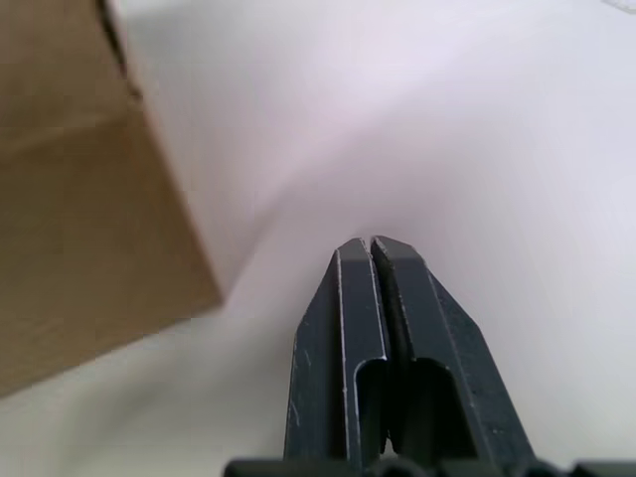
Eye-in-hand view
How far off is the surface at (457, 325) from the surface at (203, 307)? About 5.6 centimeters.
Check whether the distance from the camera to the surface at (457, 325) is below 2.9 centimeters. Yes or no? No.
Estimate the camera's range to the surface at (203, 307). About 9.0 centimeters.
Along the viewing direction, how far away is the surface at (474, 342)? About 6.3 centimeters.
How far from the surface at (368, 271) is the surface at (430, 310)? About 1.4 centimeters.
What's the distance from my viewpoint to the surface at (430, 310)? About 6.5 centimeters.
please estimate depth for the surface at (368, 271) About 7.4 centimeters.
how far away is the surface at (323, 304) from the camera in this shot About 6.9 centimeters.
